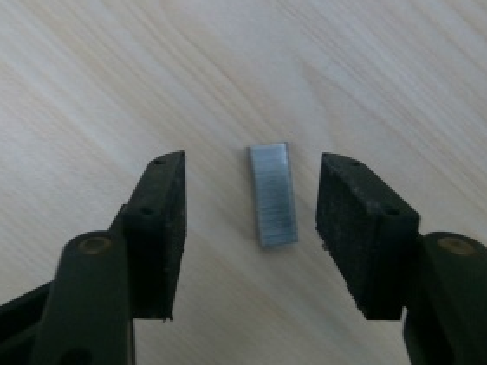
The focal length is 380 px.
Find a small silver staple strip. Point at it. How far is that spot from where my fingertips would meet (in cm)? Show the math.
Where the fingertips would meet: pixel (251, 180), depth: about 11.2 cm
Small silver staple strip: pixel (276, 229), depth: about 12.7 cm
Forward = object depth - fingertip depth = 12.7 - 11.2 = 1.5 cm
Right of the fingertips: about 1.0 cm
Down from the fingertips: about 1.7 cm
Total distance = sqrt(forward^2 + right^2 + down^2) = sqrt(1.5^2 + 1.0^2 + 1.7^2) = 2.5 cm
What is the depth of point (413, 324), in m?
0.069
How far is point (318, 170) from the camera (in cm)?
13.6
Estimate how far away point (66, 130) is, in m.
0.133
